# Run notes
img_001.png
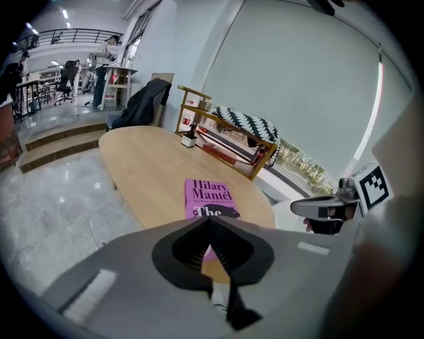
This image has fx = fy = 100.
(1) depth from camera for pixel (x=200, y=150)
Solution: 24.9 inches.
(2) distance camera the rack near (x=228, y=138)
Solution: 47.5 inches.
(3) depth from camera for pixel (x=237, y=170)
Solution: 22.9 inches.
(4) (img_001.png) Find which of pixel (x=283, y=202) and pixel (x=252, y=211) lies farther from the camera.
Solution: Pixel (x=283, y=202).
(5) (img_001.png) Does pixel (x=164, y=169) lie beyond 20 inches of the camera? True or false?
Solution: False.
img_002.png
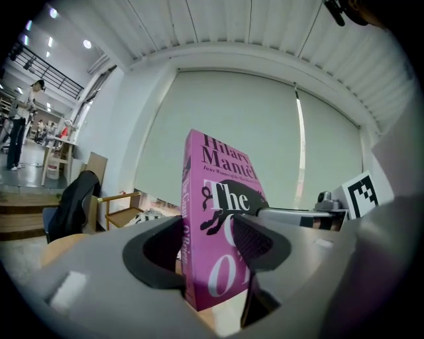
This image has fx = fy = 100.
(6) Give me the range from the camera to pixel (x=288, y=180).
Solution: 32.0 inches.
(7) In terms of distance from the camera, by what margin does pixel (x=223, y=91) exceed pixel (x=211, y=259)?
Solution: 37.2 inches.
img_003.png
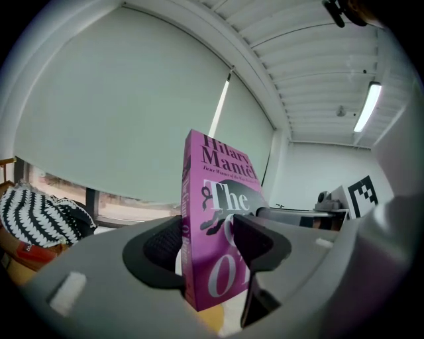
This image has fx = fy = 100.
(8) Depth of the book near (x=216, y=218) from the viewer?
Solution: 3.9 inches.
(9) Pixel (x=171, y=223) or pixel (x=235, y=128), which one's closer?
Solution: Pixel (x=171, y=223).
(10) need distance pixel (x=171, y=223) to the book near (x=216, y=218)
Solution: 1.8 inches.
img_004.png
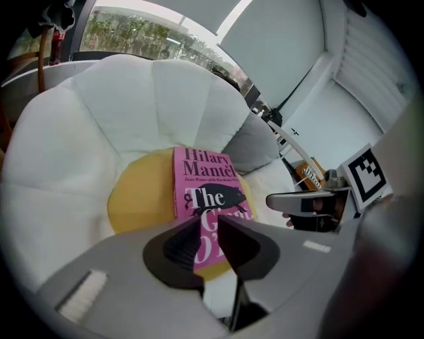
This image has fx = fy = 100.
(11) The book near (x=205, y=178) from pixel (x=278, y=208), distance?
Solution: 5.8 inches.
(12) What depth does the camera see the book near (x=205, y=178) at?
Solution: 8.4 inches.
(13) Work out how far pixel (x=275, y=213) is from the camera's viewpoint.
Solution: 10.8 inches.
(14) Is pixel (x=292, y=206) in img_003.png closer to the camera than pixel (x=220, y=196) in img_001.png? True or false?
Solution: False.
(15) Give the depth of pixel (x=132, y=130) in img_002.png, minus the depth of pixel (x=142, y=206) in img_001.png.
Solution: 25.4 inches.
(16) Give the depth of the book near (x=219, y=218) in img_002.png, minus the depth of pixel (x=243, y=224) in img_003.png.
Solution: 0.9 inches.
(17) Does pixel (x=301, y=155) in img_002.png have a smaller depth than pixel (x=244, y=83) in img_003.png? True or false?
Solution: True.
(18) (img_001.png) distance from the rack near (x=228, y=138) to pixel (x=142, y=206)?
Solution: 45.7 inches.
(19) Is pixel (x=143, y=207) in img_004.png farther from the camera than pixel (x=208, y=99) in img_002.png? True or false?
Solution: False.
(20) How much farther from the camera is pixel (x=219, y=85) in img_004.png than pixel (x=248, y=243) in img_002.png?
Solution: 11.4 inches.
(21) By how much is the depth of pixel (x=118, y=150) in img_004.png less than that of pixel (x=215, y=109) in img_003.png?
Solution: 31.1 inches.
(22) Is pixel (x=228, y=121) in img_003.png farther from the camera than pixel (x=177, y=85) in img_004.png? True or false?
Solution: True.
